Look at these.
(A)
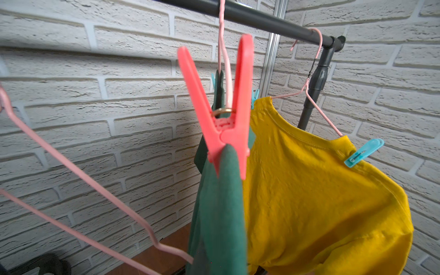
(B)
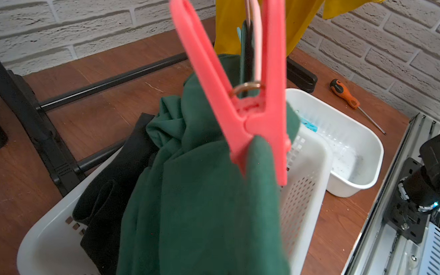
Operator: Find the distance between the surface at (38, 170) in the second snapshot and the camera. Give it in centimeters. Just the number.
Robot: 41.8
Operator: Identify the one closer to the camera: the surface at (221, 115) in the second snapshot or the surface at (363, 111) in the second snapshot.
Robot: surface at (221, 115) in the second snapshot
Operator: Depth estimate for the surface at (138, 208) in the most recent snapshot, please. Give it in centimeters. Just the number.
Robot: 24.8
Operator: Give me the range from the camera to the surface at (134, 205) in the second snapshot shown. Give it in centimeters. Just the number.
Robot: 25.4
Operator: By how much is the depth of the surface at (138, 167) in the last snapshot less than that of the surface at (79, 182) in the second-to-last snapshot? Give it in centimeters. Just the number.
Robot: 8.8
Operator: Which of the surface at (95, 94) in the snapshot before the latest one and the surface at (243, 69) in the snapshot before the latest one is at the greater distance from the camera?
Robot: surface at (95, 94) in the snapshot before the latest one
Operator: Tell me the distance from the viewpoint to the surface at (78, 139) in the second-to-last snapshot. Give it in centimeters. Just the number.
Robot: 36.6
